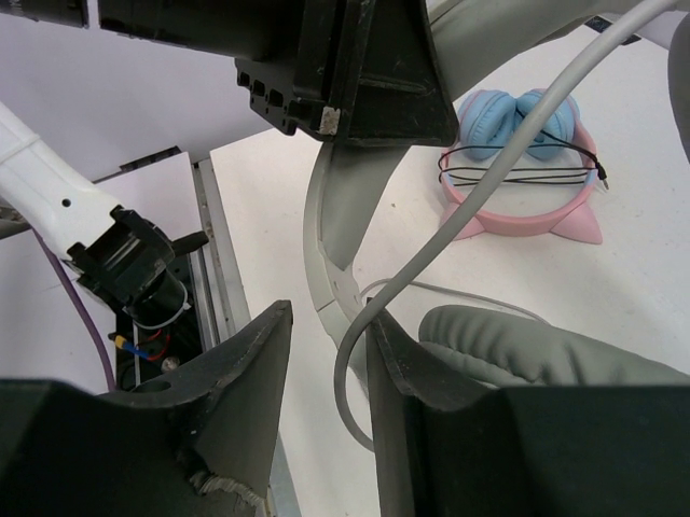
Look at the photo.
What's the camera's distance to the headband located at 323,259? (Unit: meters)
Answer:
0.173
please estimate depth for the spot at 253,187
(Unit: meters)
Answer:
0.600
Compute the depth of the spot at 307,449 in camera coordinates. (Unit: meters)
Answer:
0.377
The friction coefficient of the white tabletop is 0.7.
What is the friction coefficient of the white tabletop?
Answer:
The friction coefficient of the white tabletop is 0.7.
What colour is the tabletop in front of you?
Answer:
White
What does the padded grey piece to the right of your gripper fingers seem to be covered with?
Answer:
It seems to be covered with soft, wrinkled imitation leather.
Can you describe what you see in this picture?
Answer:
Black gripper fingers are close to a large grey headset and its cable above a white table, with a pink-and-blue cat-ear headset lying behind it and another robot arm on the left.
